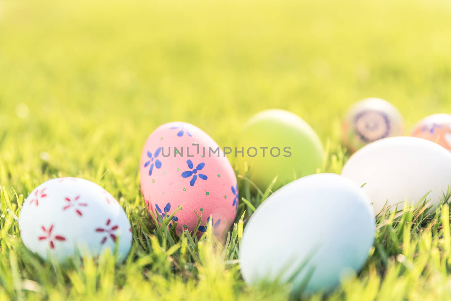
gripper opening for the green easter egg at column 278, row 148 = 4.3 cm.
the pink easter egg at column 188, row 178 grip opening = 4.4 cm.
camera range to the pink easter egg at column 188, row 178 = 25.9 cm.
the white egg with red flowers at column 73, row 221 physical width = 4.7 cm.
